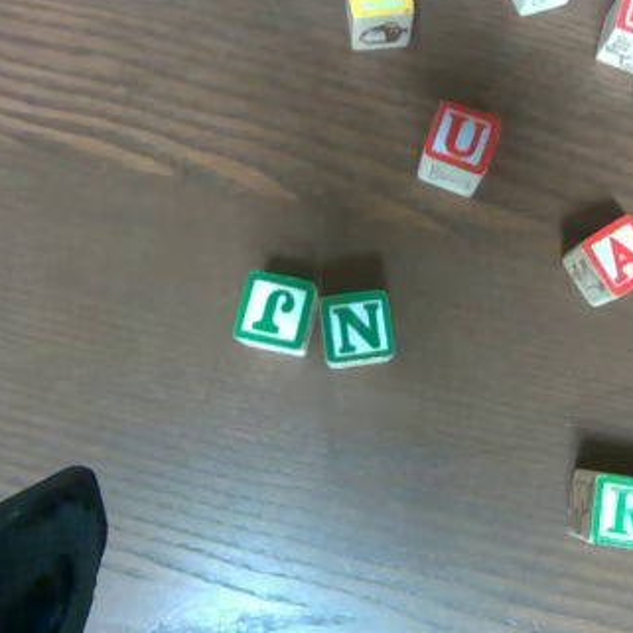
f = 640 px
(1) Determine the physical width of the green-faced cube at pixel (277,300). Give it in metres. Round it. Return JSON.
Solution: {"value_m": 0.03}
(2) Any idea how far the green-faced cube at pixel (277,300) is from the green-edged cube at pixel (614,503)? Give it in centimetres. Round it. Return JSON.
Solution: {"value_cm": 17}
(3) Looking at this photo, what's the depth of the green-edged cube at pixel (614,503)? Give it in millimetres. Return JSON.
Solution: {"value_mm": 269}
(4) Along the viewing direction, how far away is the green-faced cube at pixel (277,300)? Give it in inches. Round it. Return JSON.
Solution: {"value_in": 11}
